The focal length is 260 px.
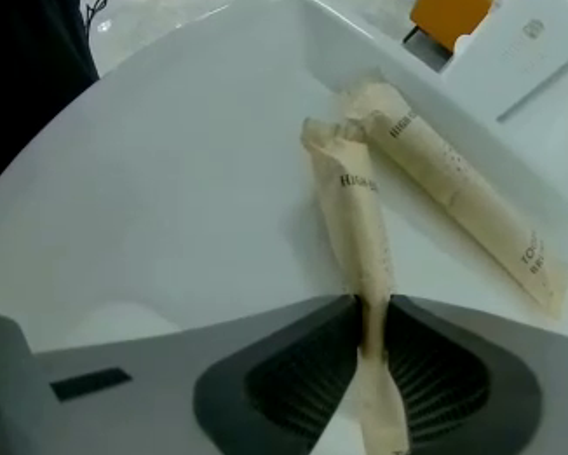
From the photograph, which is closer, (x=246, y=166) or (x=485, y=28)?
(x=246, y=166)

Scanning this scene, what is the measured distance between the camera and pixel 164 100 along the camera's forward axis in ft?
0.45

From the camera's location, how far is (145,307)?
0.410ft

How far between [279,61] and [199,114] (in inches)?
2.33

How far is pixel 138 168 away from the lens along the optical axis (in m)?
0.13

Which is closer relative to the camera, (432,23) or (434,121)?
(434,121)

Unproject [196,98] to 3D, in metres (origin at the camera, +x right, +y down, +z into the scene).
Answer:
(-0.052, -0.067, 0.138)

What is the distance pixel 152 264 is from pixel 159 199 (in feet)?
0.10

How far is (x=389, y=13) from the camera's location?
1.32 m

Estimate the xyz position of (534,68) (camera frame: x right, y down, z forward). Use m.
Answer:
(0.752, -0.478, 0.467)

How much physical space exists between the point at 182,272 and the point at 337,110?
0.391ft

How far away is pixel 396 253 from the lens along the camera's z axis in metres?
0.13

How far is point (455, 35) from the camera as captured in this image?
3.343 ft

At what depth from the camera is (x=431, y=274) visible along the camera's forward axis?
0.13 metres

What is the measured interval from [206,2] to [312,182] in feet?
5.64

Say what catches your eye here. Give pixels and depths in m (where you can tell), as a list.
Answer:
- beige tube (351, 210)
- sink counter (135, 185): 0.130 m

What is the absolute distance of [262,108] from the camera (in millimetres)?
143

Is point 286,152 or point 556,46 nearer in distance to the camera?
point 286,152
